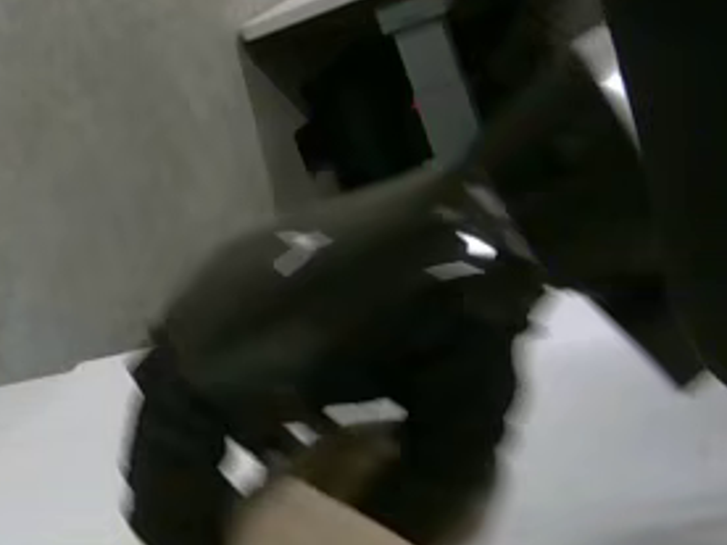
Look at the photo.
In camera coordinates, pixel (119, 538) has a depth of 0.53 m.
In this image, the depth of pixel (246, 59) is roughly 1.73 m.
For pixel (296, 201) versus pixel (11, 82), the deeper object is pixel (296, 201).
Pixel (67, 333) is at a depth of 1.12 m.
